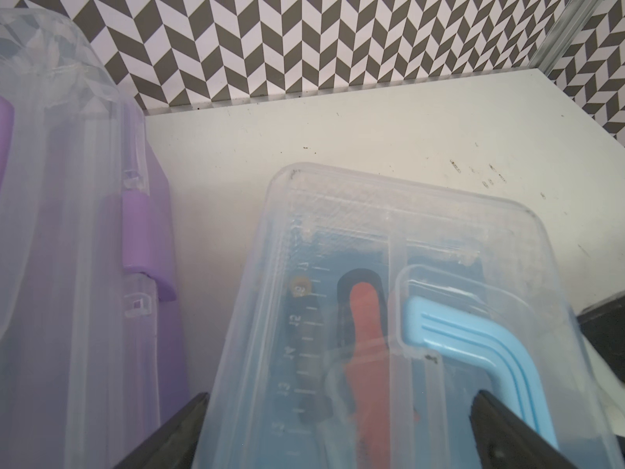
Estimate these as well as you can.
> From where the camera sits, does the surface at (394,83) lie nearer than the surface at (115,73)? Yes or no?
no
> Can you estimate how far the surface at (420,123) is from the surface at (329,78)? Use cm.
14.7 cm
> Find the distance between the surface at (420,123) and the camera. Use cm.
38.3 cm
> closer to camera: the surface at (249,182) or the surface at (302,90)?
the surface at (249,182)
